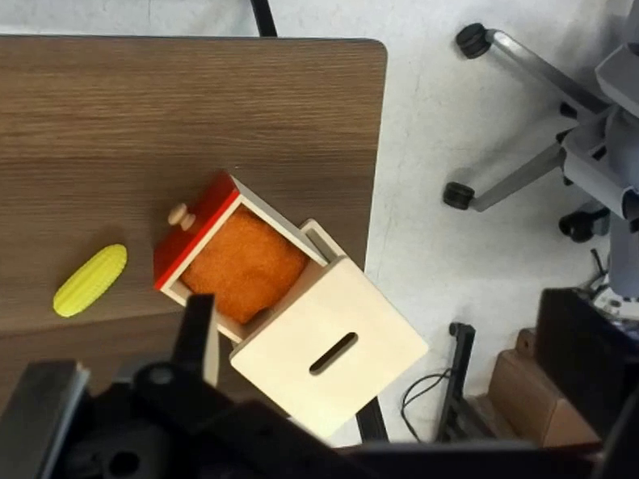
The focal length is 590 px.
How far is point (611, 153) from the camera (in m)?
1.05
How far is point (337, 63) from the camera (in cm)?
57.5
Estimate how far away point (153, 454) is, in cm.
11.4
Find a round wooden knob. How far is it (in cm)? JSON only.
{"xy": [180, 218], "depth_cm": 54.5}
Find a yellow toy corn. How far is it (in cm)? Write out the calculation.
Pixel: (94, 277)
Edges: (56, 312), (126, 249)
Apparent size = sqrt((126 - 56)^2 + (312 - 249)^2) = 94 px
Real size: about 9.5 cm
Distance from the camera = focal length * real size / apparent size = 590 * 9.5 / 94 = 59.6 cm
